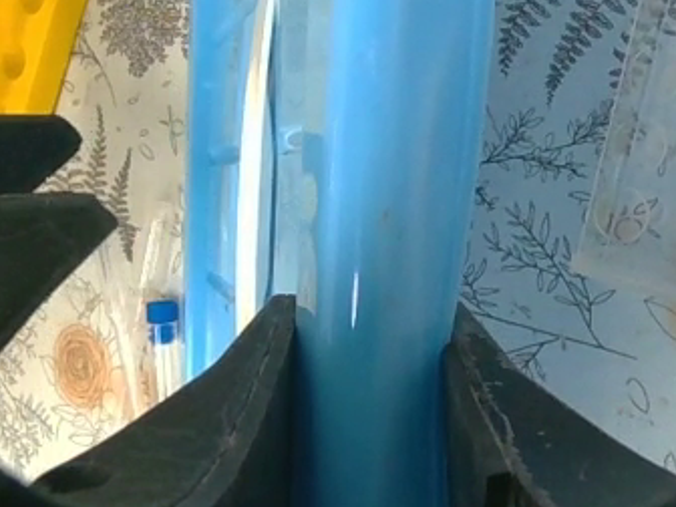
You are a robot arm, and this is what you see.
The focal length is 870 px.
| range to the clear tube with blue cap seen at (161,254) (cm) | 37 |
